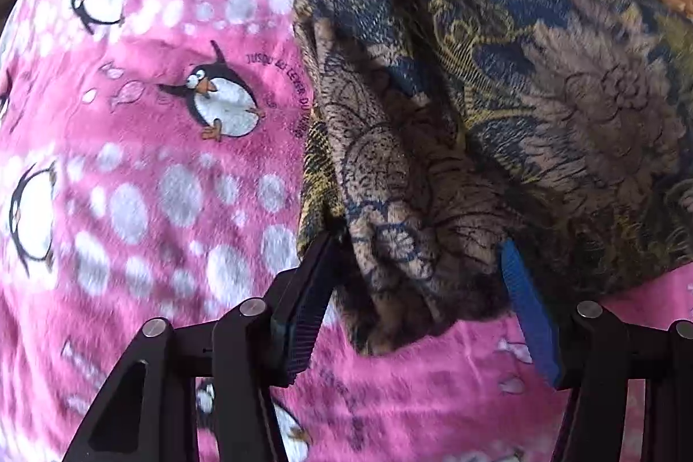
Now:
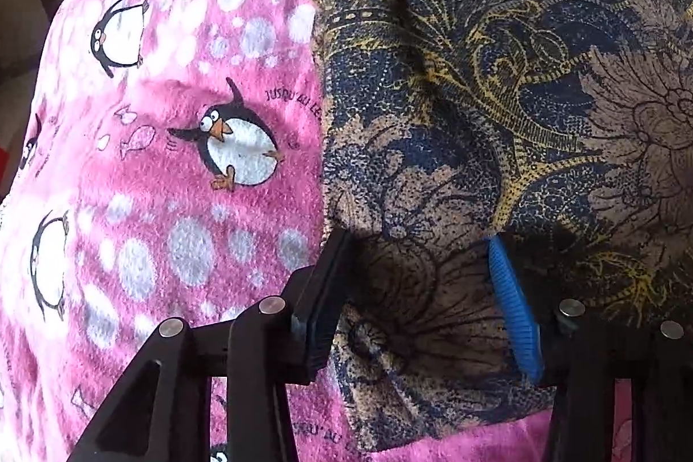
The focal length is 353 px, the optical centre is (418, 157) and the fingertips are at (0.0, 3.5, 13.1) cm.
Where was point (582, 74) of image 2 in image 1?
[525, 43]
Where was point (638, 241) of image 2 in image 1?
[564, 188]
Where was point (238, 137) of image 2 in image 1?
[222, 95]
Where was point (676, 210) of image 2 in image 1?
[601, 168]
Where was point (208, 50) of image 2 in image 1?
[194, 14]
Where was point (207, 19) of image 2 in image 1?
out of view
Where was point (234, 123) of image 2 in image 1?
[218, 82]
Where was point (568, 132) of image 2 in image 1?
[510, 87]
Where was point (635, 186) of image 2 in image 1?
[563, 140]
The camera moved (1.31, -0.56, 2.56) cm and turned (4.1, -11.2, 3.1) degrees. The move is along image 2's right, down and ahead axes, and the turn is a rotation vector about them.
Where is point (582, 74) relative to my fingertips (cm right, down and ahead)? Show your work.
Same point in image 1: (525, 43)
Lens distortion: too large to triangulate
Depth by eye ≈ 14.5 cm
Right of the camera ≈ 7.5 cm
Down from the camera ≈ -3.8 cm
Offset = (right, down, depth) - fingertips = (7.5, -3.8, 14.5) - (0.0, 3.5, 13.1) = (7.5, -7.3, 1.4) cm
Would the fingertips close on that exact spot? no
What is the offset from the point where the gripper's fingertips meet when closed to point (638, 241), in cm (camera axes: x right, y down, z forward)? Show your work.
Same point in image 1: (564, 188)
Lens distortion: too large to triangulate
Depth by eye ≈ 12.5 cm
Right of the camera ≈ 9.3 cm
Down from the camera ≈ 3.6 cm
Offset = (right, down, depth) - fingertips = (9.3, 3.6, 12.5) - (0.0, 3.5, 13.1) = (9.3, 0.1, -0.6) cm
Would the fingertips close on that exact spot? no
